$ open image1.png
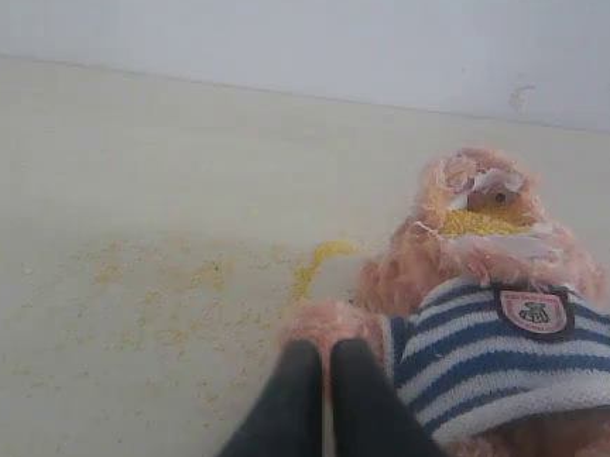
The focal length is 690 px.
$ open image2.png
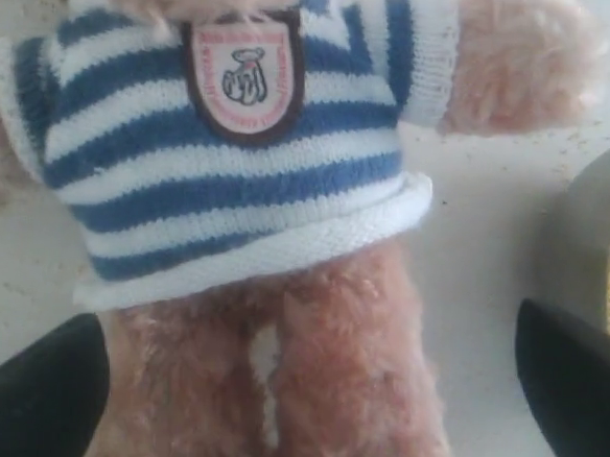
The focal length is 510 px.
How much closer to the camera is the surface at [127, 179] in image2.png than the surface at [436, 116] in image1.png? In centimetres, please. 54.8cm
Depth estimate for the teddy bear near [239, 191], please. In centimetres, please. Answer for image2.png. 13.9cm
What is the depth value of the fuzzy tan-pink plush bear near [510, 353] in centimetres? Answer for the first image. 27.9cm
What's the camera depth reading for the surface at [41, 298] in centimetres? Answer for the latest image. 20.7cm
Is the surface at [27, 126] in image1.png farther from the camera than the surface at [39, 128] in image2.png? yes
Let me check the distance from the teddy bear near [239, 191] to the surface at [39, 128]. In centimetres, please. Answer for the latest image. 6.3cm
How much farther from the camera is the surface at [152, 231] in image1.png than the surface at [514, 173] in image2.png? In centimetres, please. 21.5cm
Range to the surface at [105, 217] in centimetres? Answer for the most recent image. 14.4cm
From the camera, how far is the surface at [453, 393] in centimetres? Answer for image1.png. 27.1cm
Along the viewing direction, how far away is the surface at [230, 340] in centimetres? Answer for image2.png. 14.9cm
